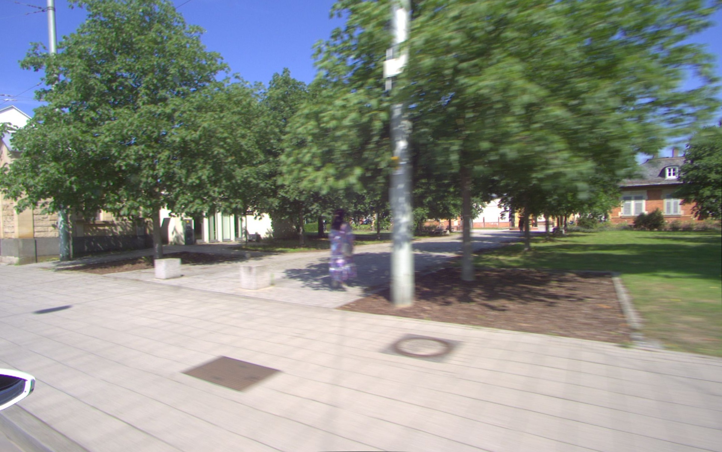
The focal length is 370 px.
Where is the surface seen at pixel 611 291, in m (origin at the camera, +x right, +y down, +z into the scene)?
(4.37, 0.98, 6.46)

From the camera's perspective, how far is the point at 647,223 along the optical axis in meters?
37.5

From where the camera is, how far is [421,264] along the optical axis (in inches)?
480

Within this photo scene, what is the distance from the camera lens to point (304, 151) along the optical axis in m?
7.22

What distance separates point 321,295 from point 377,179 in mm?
2513

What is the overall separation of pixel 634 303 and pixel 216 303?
6.93 metres

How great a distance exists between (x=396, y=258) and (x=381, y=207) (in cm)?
753

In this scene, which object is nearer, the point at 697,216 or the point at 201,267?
the point at 201,267

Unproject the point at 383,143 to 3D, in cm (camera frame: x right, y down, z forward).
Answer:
(37, -141, 608)

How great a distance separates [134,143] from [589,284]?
43.5 ft

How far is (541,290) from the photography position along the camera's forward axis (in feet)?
24.2

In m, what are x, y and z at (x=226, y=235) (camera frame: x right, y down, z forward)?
(-9.29, 0.21, 25.44)

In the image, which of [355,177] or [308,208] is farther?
[308,208]

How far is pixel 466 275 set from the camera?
9191 millimetres

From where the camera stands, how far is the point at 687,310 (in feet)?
16.7

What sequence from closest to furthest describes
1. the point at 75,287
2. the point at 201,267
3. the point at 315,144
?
the point at 315,144, the point at 75,287, the point at 201,267

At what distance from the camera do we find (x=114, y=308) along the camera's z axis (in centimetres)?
660

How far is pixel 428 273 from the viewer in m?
10.0

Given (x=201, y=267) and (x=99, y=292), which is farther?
(x=201, y=267)

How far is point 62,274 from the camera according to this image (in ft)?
37.3

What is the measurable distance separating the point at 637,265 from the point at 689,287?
12.0ft

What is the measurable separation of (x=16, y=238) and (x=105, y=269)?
21.4 feet

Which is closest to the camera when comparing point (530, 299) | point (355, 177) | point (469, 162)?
point (469, 162)
